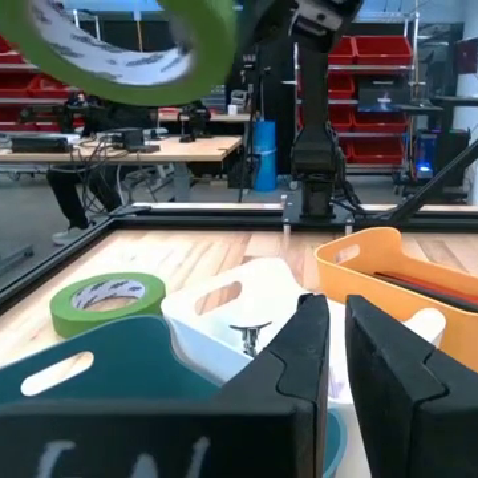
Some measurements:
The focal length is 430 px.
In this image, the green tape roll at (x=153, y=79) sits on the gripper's left.
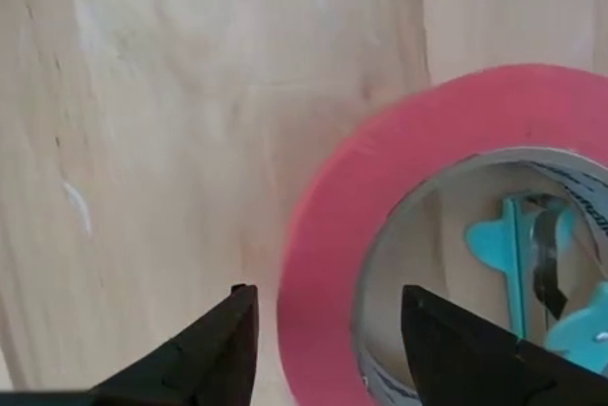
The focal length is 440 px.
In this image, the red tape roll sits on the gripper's right.
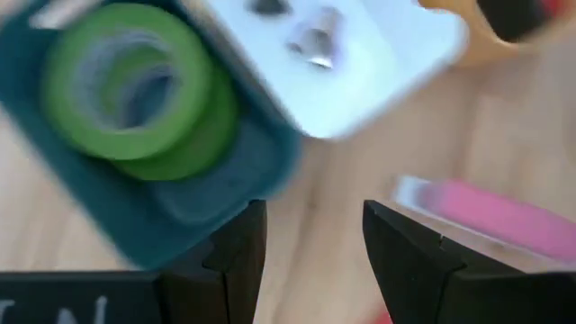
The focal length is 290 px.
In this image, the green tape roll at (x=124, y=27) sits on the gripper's left.
